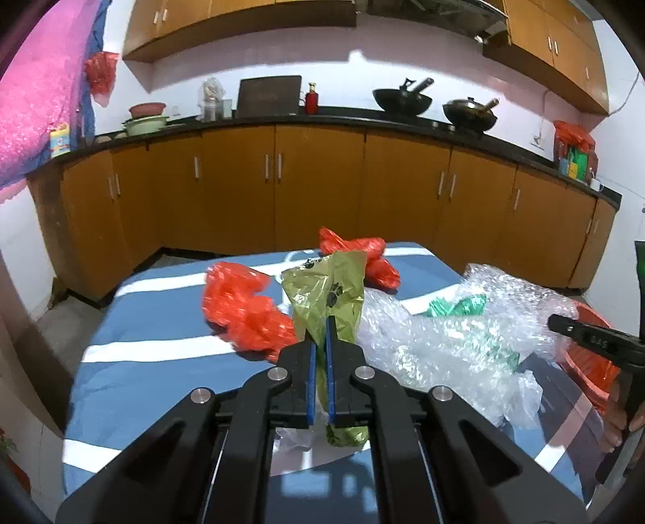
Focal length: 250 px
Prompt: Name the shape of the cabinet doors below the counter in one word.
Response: Rectangular

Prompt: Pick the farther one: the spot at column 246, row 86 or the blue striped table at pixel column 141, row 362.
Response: the spot at column 246, row 86

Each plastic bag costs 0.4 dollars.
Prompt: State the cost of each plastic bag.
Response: Each plastic bag costs 0.4 dollars.

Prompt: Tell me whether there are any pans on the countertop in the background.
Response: Yes, there are dark pans on the countertop.

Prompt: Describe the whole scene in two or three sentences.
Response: A black gripper reaches over a blue and white striped surface holding red, green and clear plastic bags. Behind it is a kitchen with brown wooden cabinets above and below a dark countertop, where pans and other kitchen items sit. A hand is partly visible at the right edge, near another black tool.

